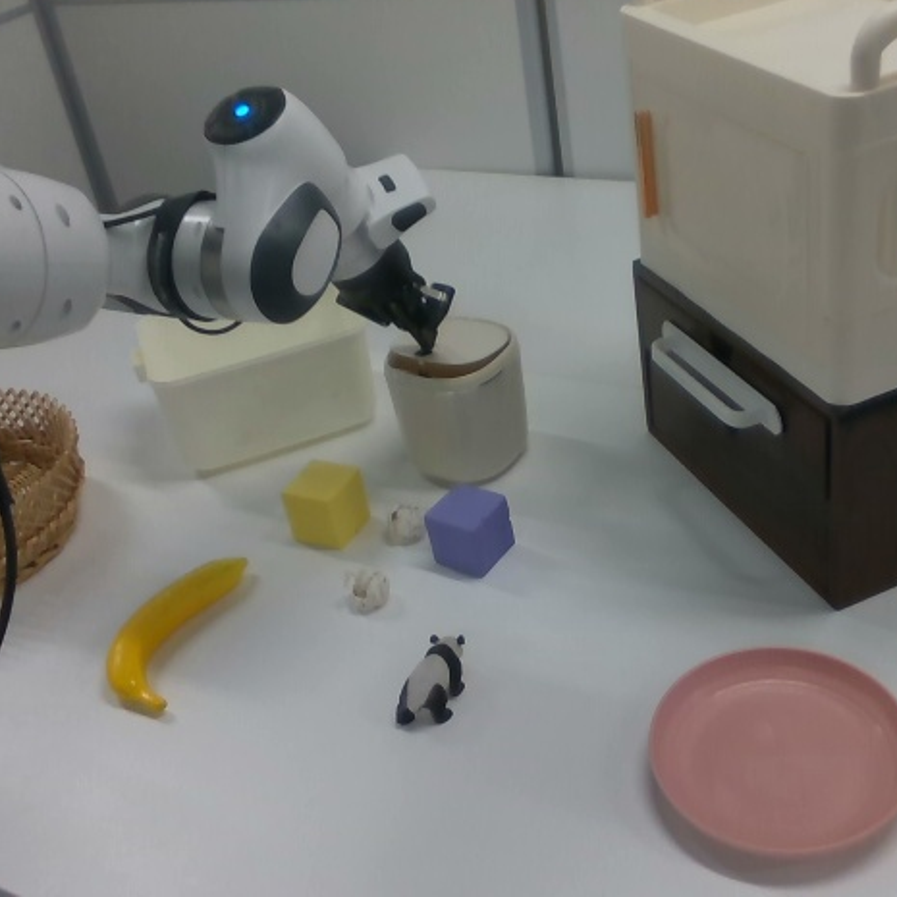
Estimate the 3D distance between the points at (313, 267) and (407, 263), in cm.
17.3
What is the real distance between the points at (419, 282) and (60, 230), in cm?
44.6
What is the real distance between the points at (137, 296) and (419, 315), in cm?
30.4
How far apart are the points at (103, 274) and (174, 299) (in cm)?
20.8
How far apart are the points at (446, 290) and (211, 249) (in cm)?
26.9
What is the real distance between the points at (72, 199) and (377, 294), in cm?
38.1
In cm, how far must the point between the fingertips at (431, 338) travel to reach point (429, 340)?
1.5
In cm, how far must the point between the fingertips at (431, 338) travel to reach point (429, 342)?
1.5
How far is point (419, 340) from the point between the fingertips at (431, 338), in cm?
2.1
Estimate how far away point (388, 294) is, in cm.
107.5
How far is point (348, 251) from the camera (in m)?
1.004
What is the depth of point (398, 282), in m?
1.074
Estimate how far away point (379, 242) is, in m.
1.017
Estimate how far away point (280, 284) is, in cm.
89.9
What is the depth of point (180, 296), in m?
0.928
